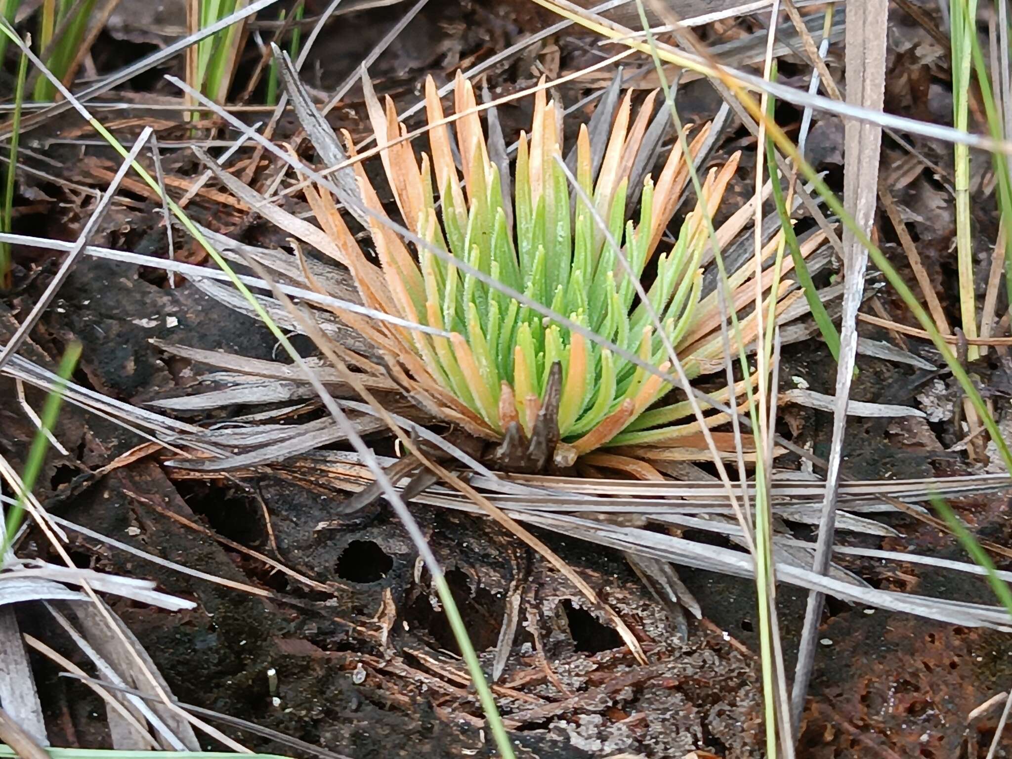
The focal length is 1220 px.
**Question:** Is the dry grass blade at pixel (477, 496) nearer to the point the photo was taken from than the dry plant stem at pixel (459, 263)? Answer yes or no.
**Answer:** No.

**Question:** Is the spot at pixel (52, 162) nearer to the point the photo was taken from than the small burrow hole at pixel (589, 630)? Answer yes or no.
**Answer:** No.

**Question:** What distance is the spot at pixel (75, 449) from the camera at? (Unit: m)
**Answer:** 0.248

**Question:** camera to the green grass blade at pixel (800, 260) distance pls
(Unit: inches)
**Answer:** 9.0

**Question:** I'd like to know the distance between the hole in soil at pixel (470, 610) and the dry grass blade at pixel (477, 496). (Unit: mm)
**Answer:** 25

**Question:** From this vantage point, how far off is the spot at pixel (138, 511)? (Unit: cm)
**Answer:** 24.1

